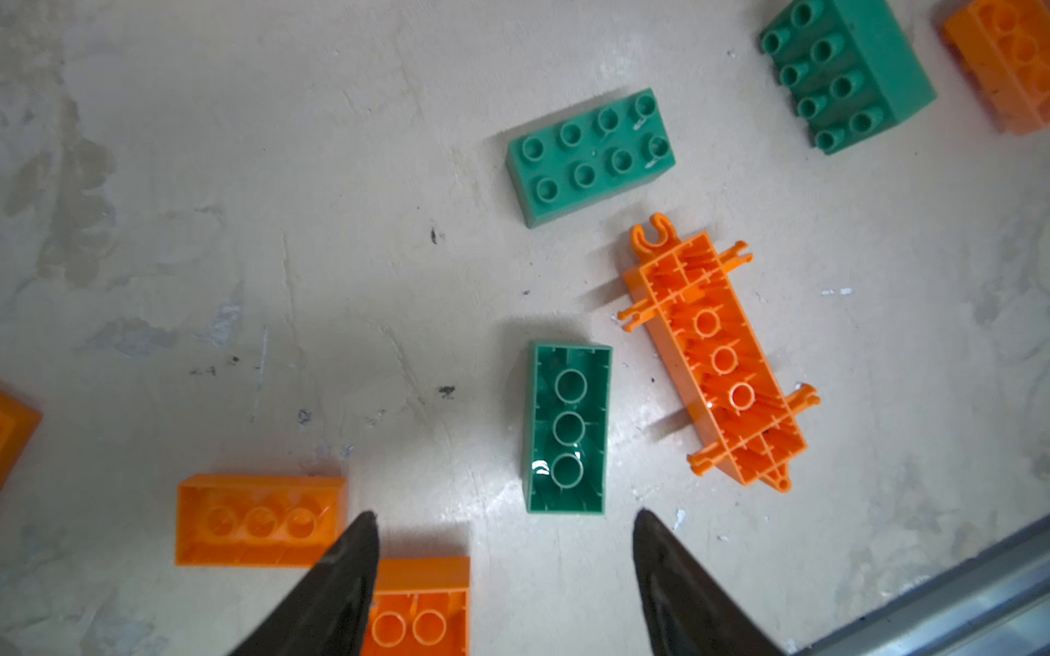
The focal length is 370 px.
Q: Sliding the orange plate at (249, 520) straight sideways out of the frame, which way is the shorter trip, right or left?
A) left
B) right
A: A) left
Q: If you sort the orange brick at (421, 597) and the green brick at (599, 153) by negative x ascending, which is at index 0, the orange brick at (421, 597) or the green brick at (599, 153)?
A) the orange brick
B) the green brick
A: B) the green brick
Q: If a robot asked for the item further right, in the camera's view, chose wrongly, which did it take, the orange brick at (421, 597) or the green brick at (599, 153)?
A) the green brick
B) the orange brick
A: B) the orange brick
